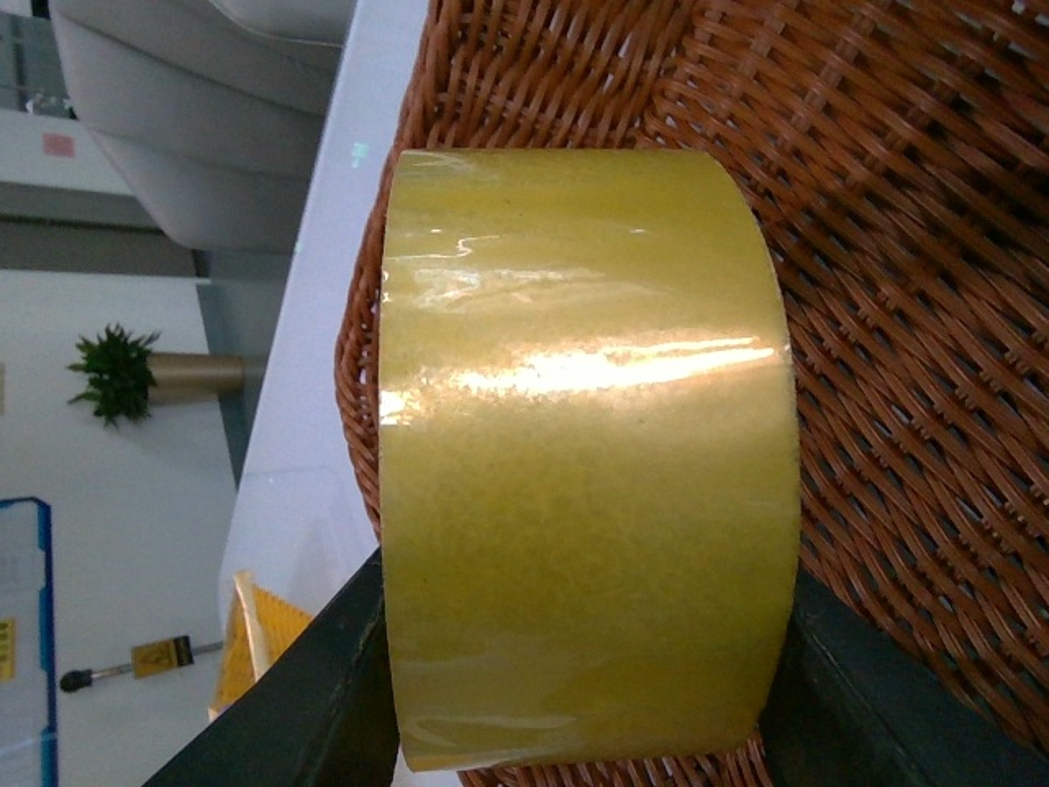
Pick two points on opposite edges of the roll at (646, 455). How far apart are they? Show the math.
Actual span ≈ 4.7 cm
Endpoints: (381, 461), (797, 452)
Apparent span = √((797 − 381)² + (461 − 452)²) = 416 px
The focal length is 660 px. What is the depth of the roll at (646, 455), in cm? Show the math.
Distance = focal length × actual span ÷ apparent span = 660 × 4.7 ÷ 416 = 7.5 cm
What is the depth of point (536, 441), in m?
0.072
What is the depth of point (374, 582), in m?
0.082
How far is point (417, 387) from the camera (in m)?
0.072
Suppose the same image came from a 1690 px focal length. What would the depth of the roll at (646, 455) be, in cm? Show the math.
Distance = focal length × actual span ÷ apparent span = 1690 × 4.7 ÷ 416 = 19.1 cm
